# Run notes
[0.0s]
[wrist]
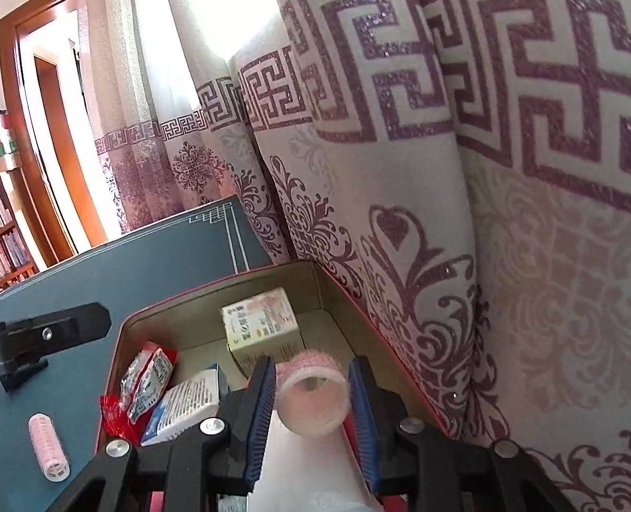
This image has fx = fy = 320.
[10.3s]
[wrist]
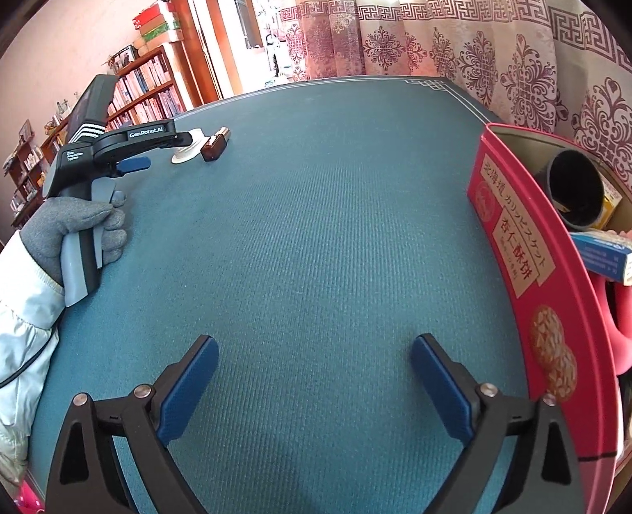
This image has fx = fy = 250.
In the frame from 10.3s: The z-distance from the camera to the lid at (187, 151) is 0.288 metres.
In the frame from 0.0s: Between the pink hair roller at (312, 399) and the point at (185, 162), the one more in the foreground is the pink hair roller at (312, 399).
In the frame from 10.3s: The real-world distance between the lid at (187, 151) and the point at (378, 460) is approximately 0.372 metres.
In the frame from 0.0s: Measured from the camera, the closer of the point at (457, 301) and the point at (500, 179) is the point at (500, 179).
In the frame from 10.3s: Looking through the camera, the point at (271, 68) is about 3.157 metres away.
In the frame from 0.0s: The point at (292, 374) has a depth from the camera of 0.102 metres.
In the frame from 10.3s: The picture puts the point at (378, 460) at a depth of 0.080 metres.
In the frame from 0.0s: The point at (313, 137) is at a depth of 0.177 metres.
